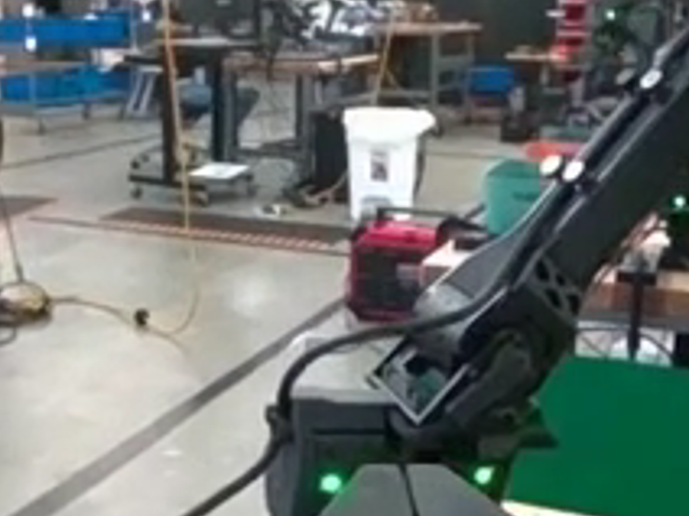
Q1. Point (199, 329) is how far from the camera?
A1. 13.7 ft

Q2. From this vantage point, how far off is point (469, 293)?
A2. 1.9 ft

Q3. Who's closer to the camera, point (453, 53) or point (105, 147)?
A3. point (453, 53)

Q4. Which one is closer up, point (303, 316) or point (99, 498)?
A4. point (99, 498)

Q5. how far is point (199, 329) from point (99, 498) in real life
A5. 4.7 ft

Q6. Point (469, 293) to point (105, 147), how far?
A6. 19.9 ft

